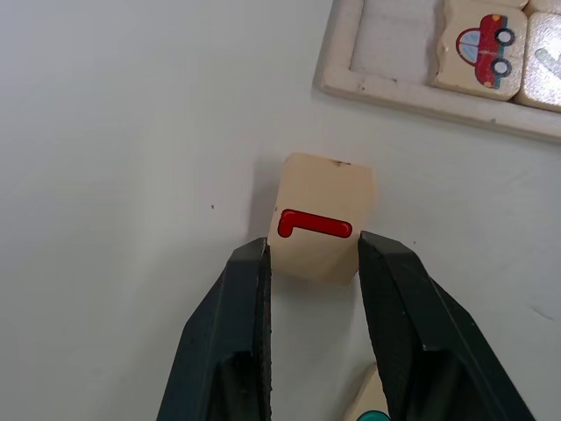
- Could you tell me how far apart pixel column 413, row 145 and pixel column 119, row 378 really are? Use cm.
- 11.3 cm.
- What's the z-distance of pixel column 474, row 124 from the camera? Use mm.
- 114 mm.
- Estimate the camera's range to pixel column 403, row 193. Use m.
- 0.109 m.
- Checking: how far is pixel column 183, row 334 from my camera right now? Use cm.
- 6.5 cm.
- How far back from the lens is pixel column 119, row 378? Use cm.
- 9.6 cm.
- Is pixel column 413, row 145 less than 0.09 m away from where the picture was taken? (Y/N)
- N.
